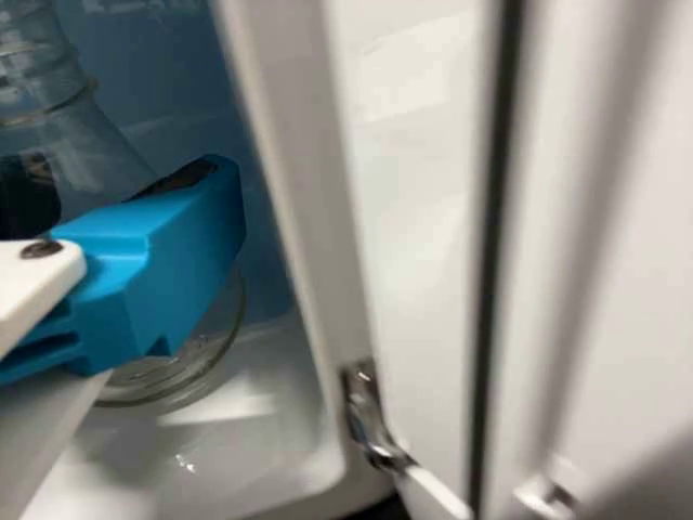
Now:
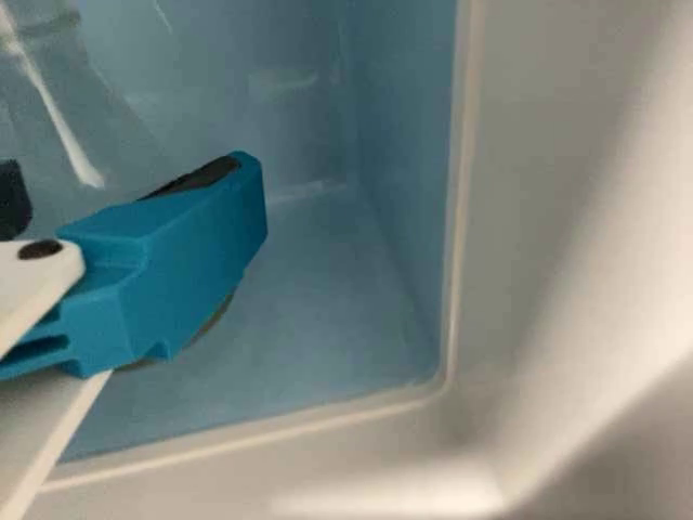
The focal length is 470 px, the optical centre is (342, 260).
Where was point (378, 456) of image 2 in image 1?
[240, 367]
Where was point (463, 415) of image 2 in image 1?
[302, 332]
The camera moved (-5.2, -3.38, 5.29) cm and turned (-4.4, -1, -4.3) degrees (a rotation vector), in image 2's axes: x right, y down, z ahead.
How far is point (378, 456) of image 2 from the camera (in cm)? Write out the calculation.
In image 1: (240, 367)
Lens distortion: small
With the camera's turn undone = (240, 367) rotated by (4.4, 1, 4.3) degrees = (244, 322)
Disparity in x = 244 - 378 = -134 px
Pixels from centre = 244 - 342 = -98 px
Depth = (focal length * move right - pixels from centre * move ahead) / disparity = (470 * (-5.2) - (-98) * 5.29) / (-134) = (-2444 - (-518.42)) / (-134) = -1925.58 / (-134) = 14.4 cm
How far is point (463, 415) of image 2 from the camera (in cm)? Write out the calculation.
In image 1: (302, 332)
Lens distortion: small
With the camera's turn undone = (302, 332) rotated by (4.4, 1, 4.3) degrees = (307, 293)
Disparity in x = 307 - 463 = -156 px
Pixels from centre = 307 - 342 = -35 px
Depth = (focal length * move right - pixels from centre * move ahead) / disparity = (470 * (-5.2) - (-35) * 5.29) / (-156) = (-2444 - (-185.15)) / (-156) = -2258.85 / (-156) = 14.5 cm
